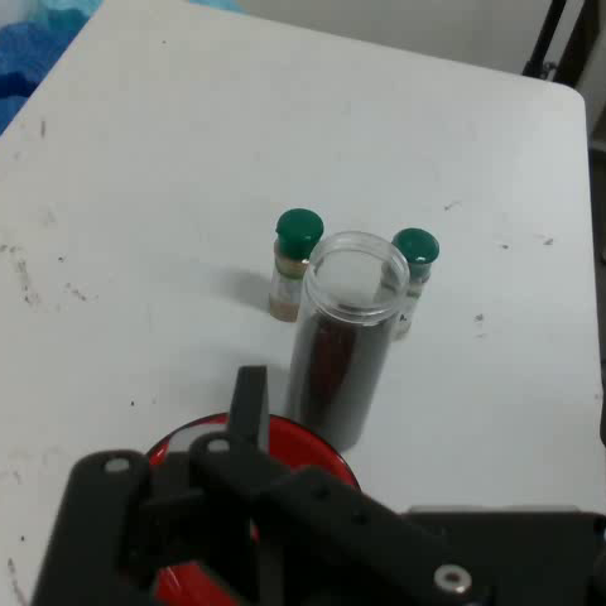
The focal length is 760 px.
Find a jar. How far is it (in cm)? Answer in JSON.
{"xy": [356, 277], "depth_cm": 45.0}
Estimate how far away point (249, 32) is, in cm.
92.0
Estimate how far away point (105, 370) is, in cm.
59.7
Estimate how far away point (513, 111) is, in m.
0.880
